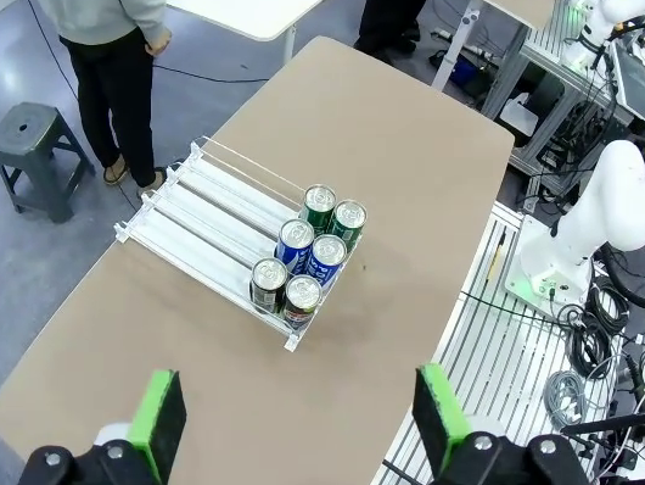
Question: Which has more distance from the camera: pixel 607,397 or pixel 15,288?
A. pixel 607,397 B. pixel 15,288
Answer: B. pixel 15,288

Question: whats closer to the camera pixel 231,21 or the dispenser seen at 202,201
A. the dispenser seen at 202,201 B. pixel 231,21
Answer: A. the dispenser seen at 202,201

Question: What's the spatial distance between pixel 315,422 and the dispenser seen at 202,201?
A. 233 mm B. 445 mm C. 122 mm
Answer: B. 445 mm

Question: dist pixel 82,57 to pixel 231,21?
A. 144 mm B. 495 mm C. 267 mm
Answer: B. 495 mm

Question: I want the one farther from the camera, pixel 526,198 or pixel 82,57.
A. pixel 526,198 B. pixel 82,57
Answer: A. pixel 526,198

